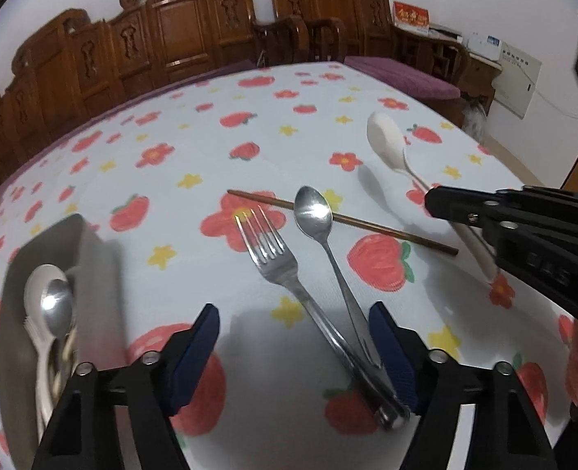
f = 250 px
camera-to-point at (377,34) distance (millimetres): 1026
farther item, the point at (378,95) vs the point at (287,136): point at (378,95)
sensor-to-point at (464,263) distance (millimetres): 170
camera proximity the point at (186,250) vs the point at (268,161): point at (186,250)
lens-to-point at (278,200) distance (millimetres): 216
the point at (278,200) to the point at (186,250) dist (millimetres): 88
